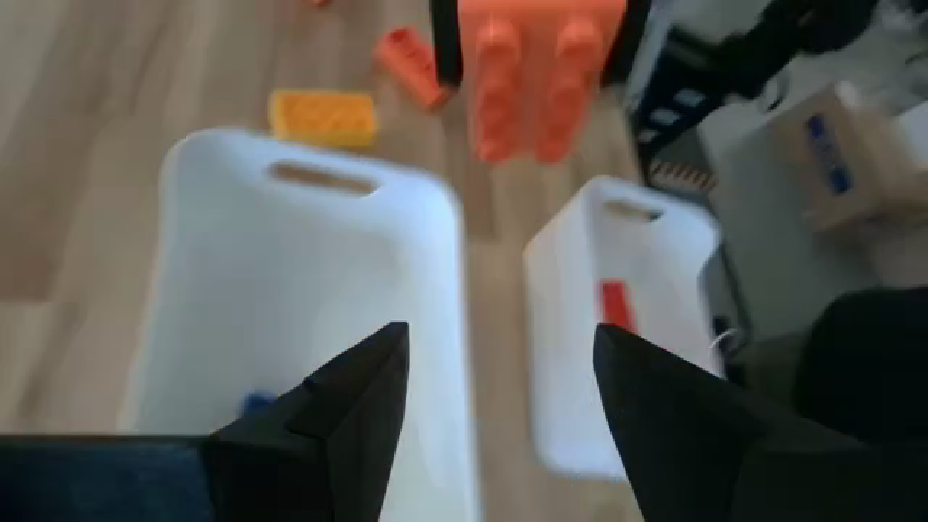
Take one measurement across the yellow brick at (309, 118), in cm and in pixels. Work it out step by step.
True size ~ 6.9 cm
Edges: (270, 117), (375, 120)
Size in pixels = sqrt((375 - 270)**2 + (120 - 117)**2) = 105 px
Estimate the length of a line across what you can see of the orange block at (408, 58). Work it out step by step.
True size ~ 6.7 cm
Edges: (386, 36), (447, 97)
Size in pixels = sqrt((447 - 386)**2 + (97 - 36)**2) = 86 px
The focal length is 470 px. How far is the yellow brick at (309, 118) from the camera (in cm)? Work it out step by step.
Depth = focal length * true size / size in pixels = 470 * 6.9 / 105 = 30.9 cm
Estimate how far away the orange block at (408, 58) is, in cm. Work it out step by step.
Depth = focal length * true size / size in pixels = 470 * 6.7 / 86 = 36.6 cm
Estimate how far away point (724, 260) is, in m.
2.05
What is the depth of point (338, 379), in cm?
7.4
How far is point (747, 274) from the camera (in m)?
2.09
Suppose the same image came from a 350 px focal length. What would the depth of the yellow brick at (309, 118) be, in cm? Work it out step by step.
Depth = focal length * true size / size in pixels = 350 * 6.9 / 105 = 23.0 cm
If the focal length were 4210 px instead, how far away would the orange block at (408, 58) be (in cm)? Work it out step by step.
Depth = focal length * true size / size in pixels = 4210 * 6.7 / 86 = 328.0 cm
